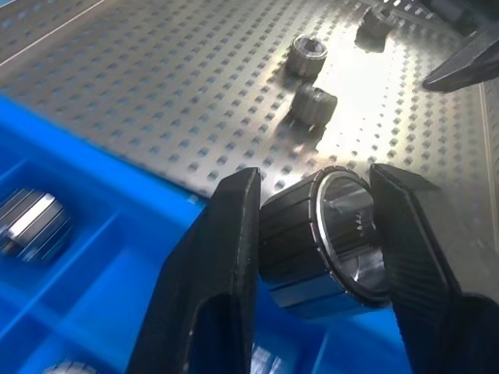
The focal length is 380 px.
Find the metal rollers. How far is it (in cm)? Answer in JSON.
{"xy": [327, 234], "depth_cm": 8.3}
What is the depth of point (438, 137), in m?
0.335
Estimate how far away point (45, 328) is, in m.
0.156
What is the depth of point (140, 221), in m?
0.177
